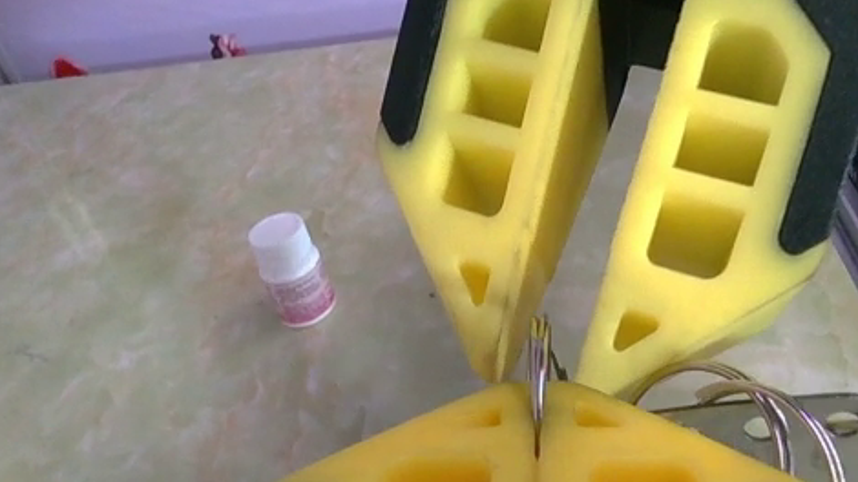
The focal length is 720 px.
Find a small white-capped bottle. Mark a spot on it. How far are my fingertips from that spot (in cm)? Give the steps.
Where the fingertips would meet: at (537, 373), depth ≈ 9.5 cm
Small white-capped bottle: at (287, 258), depth ≈ 32.7 cm
Ahead = object depth - fingertip depth = 32.7 - 9.5 = 23.2 cm
Right of the fingertips ≈ -11.2 cm
Down from the fingertips ≈ 2.0 cm
Straight-line distance = √(ahead² + right² + down²) = √(23.2² + (-11.2)² + 2.0²) = 25.8 cm
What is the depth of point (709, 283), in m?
0.09
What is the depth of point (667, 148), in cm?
9.5
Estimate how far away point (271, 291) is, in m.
0.34
